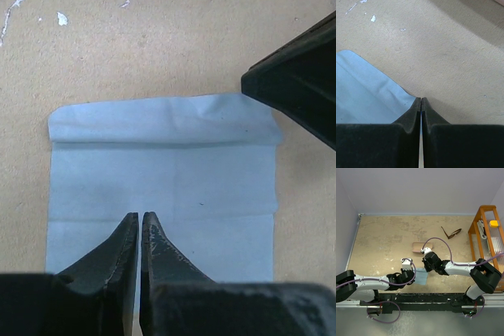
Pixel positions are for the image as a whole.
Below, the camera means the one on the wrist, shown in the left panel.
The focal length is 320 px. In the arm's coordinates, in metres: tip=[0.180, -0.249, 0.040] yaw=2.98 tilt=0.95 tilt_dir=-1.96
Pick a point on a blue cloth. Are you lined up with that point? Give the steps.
Blue cloth: at (171, 171)
Going straight down, the gripper lands at: (129, 215)
Error right in the image ~ 0.024 m
Error up in the image ~ 0.024 m
Image right, in the arm's axes = (cos(yaw), sin(yaw)) = (cos(2.98), sin(2.98)) = (-0.987, 0.161)
Image up, in the arm's axes = (-sin(yaw), cos(yaw)) = (-0.161, -0.987)
Move = error right * image right + error up * image up = 0.024 * (-0.987, 0.161) + 0.024 * (-0.161, -0.987) = (-0.028, -0.020) m
New position = tip + move = (0.180, -0.249) + (-0.028, -0.020) = (0.152, -0.269) m
Distance to move = sqrt((-0.028)**2 + (-0.020)**2) = 0.034 m
Lined up (within 0.02 m)? 0.034 >= 0.02, so no
